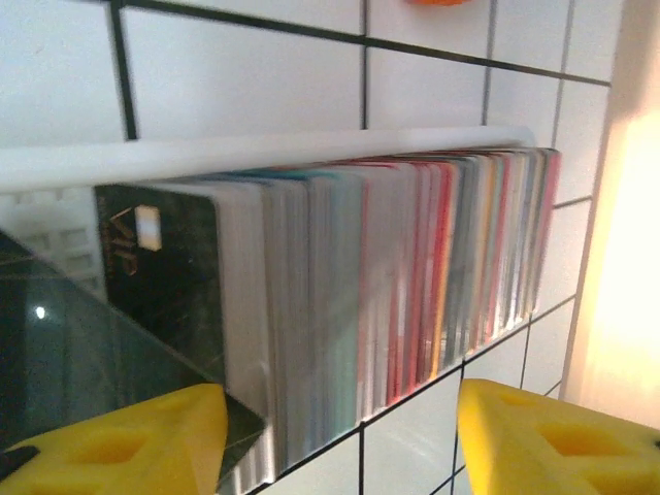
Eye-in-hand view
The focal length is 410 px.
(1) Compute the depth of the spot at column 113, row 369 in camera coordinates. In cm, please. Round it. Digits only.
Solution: 9
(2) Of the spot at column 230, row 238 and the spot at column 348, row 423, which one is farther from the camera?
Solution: spot at column 348, row 423
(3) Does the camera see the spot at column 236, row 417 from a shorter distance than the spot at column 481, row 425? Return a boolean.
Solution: false
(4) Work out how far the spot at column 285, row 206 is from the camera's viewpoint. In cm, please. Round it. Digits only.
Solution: 10
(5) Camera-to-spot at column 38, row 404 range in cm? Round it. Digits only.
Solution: 9
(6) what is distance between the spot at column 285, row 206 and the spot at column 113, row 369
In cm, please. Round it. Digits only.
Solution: 6
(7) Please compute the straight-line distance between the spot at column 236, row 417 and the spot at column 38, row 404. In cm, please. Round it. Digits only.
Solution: 5
